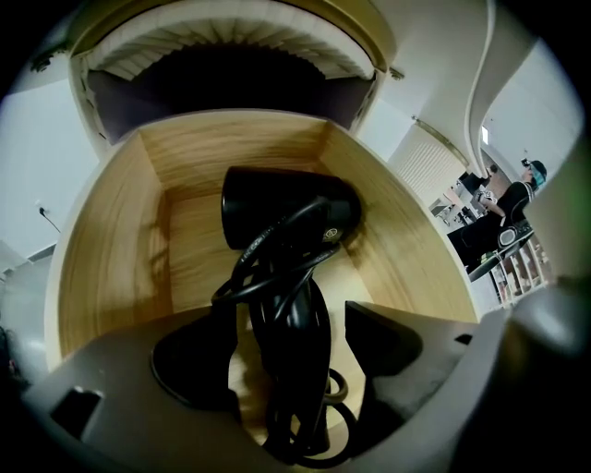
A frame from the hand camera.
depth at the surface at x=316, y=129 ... 5 inches
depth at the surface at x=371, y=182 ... 4 inches
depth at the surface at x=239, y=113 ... 4 inches
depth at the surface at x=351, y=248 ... 6 inches
